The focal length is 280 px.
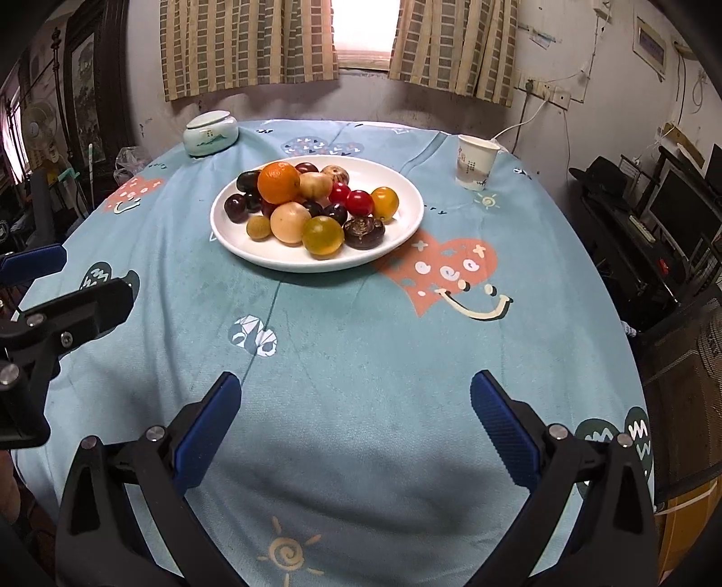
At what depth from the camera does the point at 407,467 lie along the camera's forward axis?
158 mm

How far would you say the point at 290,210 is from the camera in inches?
10.57

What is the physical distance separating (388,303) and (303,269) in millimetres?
81

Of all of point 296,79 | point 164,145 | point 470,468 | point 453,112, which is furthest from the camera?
point 164,145

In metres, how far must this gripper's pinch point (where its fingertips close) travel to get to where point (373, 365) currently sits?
0.08

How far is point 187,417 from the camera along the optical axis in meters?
0.07

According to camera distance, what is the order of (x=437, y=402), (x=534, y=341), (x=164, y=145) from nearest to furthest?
(x=437, y=402) → (x=534, y=341) → (x=164, y=145)

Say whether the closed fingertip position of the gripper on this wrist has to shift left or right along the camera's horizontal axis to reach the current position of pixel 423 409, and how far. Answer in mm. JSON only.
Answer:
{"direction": "right", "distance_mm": 47}

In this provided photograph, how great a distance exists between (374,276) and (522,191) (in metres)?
0.35

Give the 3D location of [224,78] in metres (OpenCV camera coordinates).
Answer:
(-0.590, -0.960, 0.842)

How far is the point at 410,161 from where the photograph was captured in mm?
463

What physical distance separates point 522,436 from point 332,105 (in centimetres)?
124.2

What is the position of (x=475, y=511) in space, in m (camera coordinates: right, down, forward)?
(0.079, 0.145, 0.131)

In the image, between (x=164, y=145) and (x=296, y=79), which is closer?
(x=296, y=79)

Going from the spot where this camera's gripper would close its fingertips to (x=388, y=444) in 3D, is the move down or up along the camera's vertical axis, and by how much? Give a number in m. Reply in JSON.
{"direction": "down", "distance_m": 0.065}

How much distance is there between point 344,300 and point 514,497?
218 millimetres

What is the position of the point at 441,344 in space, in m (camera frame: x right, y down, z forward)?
(0.070, 0.041, 0.222)

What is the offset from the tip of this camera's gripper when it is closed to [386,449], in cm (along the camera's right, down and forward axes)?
(1.8, 6.7, 3.7)

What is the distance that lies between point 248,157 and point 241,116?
2.830 ft

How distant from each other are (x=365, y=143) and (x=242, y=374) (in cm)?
49.7

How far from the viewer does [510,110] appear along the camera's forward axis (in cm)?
82.3

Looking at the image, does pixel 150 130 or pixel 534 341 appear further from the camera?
pixel 150 130

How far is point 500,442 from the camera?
0.267 feet

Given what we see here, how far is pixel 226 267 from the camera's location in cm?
27.2

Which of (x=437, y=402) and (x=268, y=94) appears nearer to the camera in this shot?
(x=437, y=402)

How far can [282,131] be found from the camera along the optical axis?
21.81 inches

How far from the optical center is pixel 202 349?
209mm
